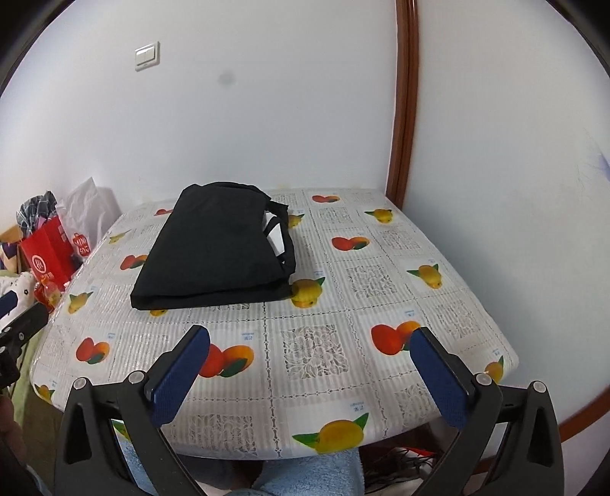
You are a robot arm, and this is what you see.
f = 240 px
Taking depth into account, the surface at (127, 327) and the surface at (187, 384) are 318 millimetres apart.
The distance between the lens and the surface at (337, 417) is 225 millimetres.
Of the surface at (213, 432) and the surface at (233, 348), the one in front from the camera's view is the surface at (213, 432).
